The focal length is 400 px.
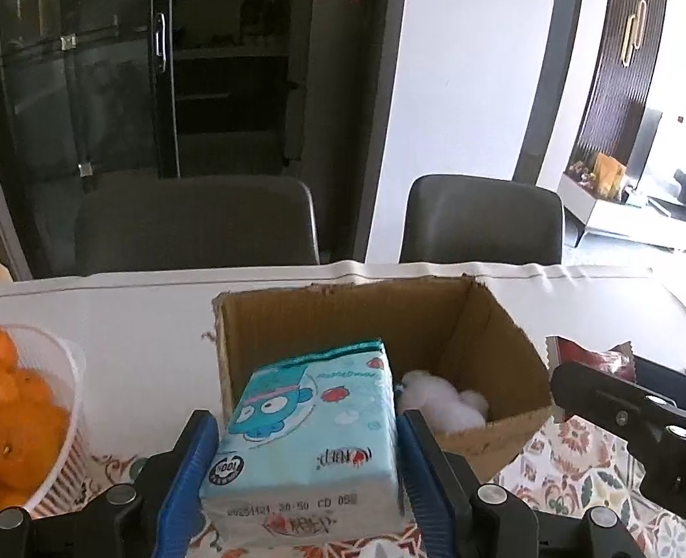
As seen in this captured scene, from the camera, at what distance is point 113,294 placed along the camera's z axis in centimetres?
49.1

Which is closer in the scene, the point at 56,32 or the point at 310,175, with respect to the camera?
the point at 56,32

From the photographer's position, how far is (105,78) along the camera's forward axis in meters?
1.061

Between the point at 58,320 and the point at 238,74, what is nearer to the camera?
the point at 58,320

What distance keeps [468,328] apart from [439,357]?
5.8cm

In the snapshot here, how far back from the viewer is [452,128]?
1.369m

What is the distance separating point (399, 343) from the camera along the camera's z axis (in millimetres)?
380

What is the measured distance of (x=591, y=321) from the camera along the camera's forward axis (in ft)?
1.915

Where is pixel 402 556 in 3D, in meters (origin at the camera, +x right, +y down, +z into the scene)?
(0.058, 0.236, 0.281)

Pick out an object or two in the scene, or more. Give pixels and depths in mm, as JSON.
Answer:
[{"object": "cardboard box", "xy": [504, 329], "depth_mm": 321}, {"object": "light-blue tissue pack", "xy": [310, 433], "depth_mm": 98}]

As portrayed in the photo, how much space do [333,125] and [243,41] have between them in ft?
6.242

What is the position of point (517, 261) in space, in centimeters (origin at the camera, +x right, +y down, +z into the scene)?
(33.8, -4.0, 72.2)

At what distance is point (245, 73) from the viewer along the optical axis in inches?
105.75

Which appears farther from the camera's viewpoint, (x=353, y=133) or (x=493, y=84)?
(x=353, y=133)

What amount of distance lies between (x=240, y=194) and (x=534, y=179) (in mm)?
2951

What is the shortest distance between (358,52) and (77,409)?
4.816 feet

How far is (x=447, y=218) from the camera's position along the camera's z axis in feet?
2.209

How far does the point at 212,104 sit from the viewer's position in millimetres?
2769
